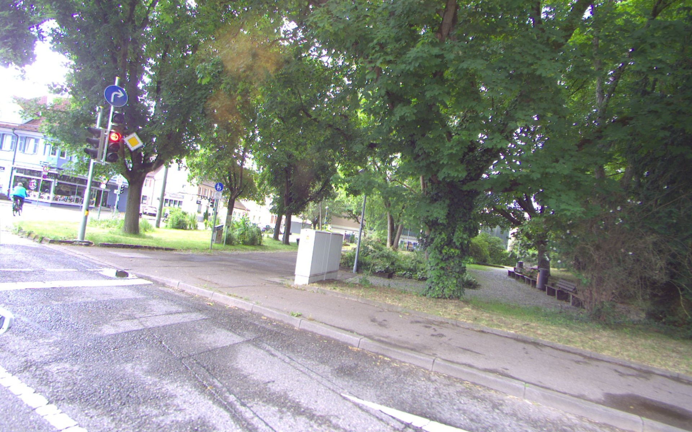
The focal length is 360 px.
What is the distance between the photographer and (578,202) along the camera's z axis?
256 inches

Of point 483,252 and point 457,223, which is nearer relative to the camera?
point 457,223

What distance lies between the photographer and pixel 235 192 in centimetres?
3072

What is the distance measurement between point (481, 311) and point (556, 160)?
137 inches

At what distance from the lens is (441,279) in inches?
345

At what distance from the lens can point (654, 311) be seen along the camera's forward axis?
9504mm

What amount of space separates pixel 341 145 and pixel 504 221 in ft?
84.0

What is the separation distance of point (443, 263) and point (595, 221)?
3287mm

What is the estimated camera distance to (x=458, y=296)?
8.62 metres

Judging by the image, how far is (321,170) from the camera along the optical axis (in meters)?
24.1

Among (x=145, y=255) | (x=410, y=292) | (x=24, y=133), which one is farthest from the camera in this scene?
(x=24, y=133)

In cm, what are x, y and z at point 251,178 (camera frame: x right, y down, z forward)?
(-853, -402, 3156)

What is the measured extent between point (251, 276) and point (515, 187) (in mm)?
6862

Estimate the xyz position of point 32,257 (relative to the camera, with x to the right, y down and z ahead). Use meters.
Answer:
(-6.93, 0.69, 7.83)

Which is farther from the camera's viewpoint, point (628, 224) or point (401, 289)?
point (401, 289)

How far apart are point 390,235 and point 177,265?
1346 inches

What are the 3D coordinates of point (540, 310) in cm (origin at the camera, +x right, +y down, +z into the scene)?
(530, 226, 979)

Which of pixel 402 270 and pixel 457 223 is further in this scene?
pixel 402 270

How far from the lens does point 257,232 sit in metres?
22.8

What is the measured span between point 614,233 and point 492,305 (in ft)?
10.8

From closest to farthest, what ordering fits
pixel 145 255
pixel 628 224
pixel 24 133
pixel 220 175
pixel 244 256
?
pixel 628 224, pixel 145 255, pixel 244 256, pixel 220 175, pixel 24 133

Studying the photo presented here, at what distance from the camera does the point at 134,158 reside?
15.6 metres

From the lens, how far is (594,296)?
8186 millimetres
